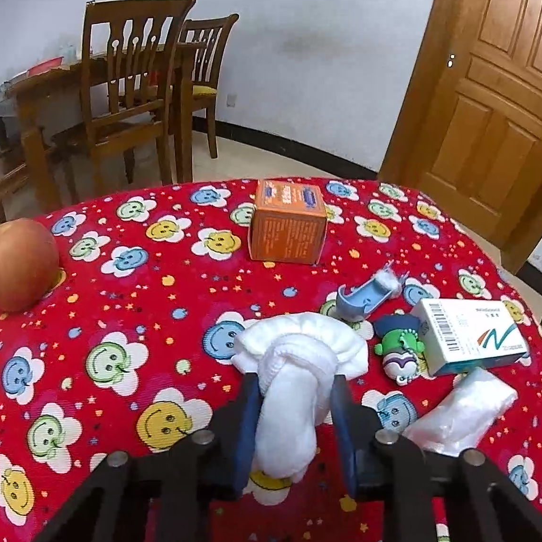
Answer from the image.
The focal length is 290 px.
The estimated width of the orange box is 4.8 centimeters.
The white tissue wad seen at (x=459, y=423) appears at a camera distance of 12.0 centimeters.
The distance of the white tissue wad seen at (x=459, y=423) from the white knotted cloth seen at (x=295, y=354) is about 8.9 centimeters.
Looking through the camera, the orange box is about 18.7 centimeters away.
